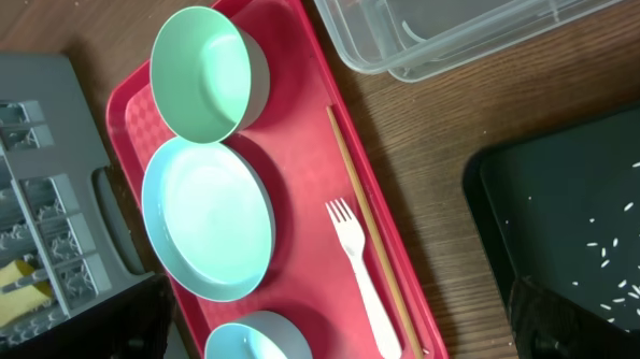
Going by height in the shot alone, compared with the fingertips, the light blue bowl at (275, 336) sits lower.
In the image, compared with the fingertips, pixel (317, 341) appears lower.
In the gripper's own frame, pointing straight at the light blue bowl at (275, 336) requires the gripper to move down.
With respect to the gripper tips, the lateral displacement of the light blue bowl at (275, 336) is 64 mm left.
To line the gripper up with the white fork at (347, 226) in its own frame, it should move 5 mm right and 109 mm down.
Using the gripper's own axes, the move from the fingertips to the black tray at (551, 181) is 148 mm right, 42 mm down and 148 mm forward.
